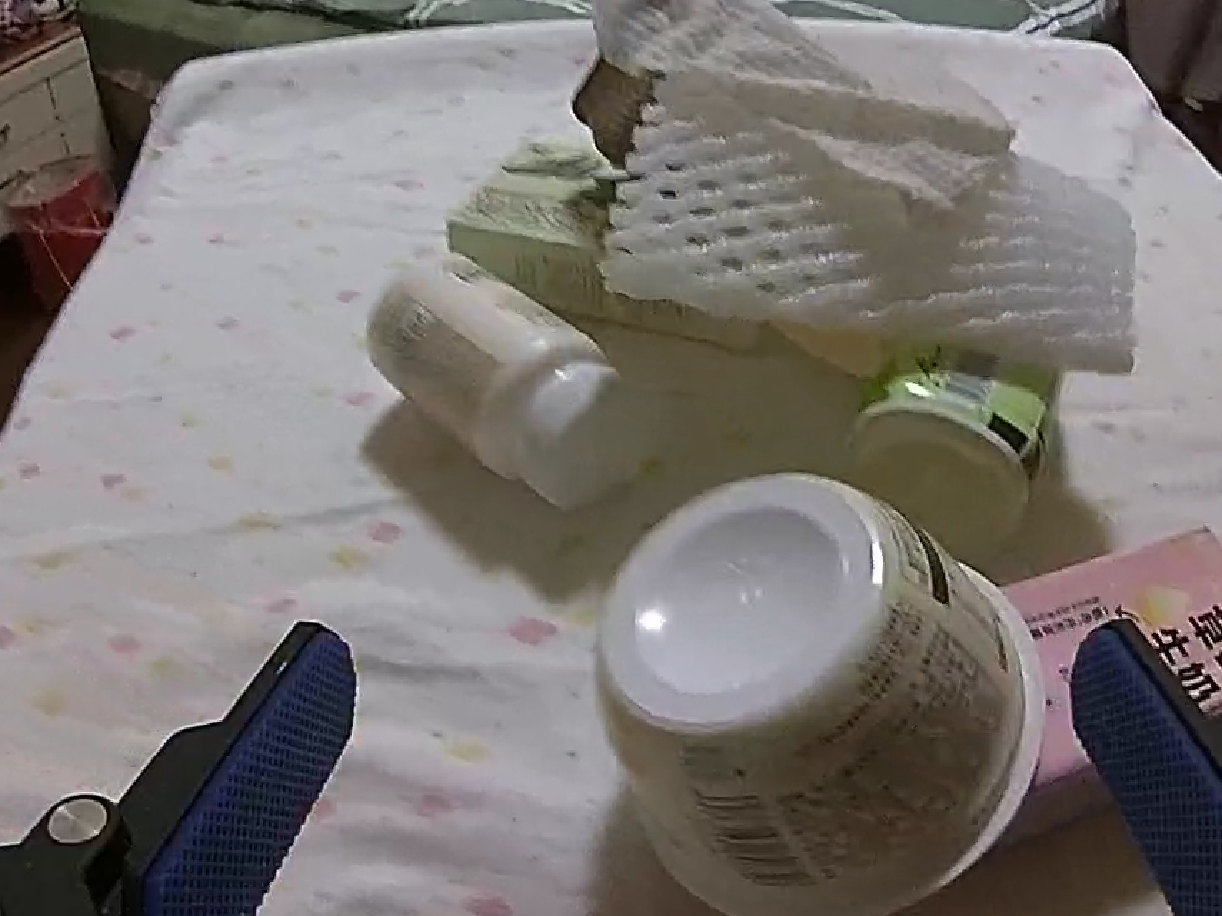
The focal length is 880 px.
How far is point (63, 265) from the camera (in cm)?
144.3
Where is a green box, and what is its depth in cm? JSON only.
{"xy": [552, 255], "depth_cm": 30.5}
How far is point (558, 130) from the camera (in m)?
0.43
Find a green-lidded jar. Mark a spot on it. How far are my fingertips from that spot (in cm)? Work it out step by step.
Where the fingertips would meet: pixel (698, 622), depth ≈ 13.1 cm
Green-lidded jar: pixel (952, 440), depth ≈ 20.8 cm
Ahead = object depth - fingertip depth = 20.8 - 13.1 = 7.7 cm
Right of the fingertips ≈ 6.2 cm
Down from the fingertips ≈ -2.3 cm
Total distance = sqrt(ahead^2 + right^2 + down^2) = sqrt(7.7^2 + 6.2^2 + (-2.3)^2) = 10.1 cm
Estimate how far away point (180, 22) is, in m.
1.34
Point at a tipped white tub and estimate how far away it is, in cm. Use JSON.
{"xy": [823, 712], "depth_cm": 13.0}
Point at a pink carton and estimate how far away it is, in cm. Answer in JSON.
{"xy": [1178, 582], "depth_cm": 19.2}
